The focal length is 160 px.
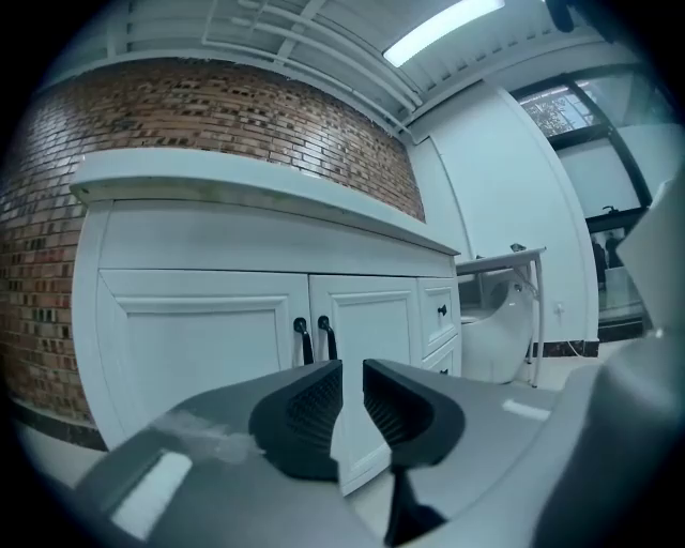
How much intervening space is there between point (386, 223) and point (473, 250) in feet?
4.417

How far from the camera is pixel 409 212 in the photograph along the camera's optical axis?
1.379m

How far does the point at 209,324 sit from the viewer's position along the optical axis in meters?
0.154

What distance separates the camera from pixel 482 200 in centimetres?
110.0

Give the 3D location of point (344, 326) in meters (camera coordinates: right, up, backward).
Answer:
(-0.003, -0.088, -0.265)

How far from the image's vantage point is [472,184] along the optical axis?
1.148m

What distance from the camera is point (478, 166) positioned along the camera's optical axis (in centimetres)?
107.2

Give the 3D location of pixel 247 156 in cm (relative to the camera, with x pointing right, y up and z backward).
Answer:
(-47.6, 57.7, -61.1)

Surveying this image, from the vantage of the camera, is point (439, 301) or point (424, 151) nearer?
point (439, 301)

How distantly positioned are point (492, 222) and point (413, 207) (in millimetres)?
736

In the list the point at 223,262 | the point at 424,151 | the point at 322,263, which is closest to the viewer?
the point at 223,262

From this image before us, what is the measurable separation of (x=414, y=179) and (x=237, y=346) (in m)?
2.080

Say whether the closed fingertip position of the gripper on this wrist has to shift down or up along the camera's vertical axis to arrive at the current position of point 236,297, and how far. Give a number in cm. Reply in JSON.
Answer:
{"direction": "up", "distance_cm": 2.6}

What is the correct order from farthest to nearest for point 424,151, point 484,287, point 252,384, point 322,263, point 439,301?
1. point 424,151
2. point 484,287
3. point 439,301
4. point 322,263
5. point 252,384

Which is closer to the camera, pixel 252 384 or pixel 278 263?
pixel 252 384

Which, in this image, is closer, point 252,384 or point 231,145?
point 252,384

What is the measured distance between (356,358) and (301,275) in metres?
0.176

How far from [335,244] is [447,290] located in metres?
0.509

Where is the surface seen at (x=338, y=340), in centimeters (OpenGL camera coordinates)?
(-1.1, -10.8, -25.3)

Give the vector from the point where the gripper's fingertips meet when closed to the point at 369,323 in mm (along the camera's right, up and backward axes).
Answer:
(39, -42, -195)

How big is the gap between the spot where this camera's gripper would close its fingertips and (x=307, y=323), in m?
0.136

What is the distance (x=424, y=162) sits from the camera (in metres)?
1.494

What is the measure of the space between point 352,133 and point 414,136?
3.419 feet

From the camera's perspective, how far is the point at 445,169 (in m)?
1.322

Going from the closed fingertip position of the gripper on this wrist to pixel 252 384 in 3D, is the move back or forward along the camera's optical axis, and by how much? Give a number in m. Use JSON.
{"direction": "back", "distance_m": 0.046}

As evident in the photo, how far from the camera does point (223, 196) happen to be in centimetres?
16.9

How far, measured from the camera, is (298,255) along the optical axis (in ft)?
0.794
